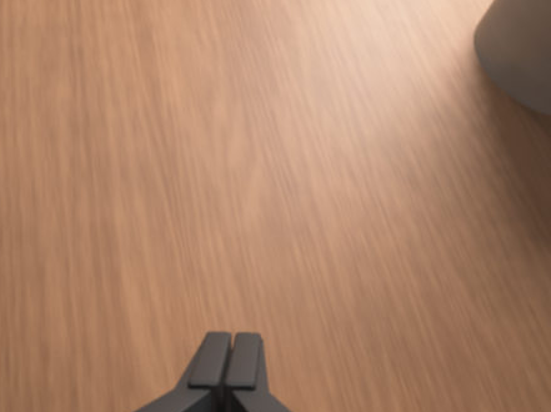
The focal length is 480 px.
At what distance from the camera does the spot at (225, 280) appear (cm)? 16.7
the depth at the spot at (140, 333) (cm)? 15.3
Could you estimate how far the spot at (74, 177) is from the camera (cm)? 17.6
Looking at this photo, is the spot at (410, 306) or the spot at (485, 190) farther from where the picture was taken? spot at (485, 190)
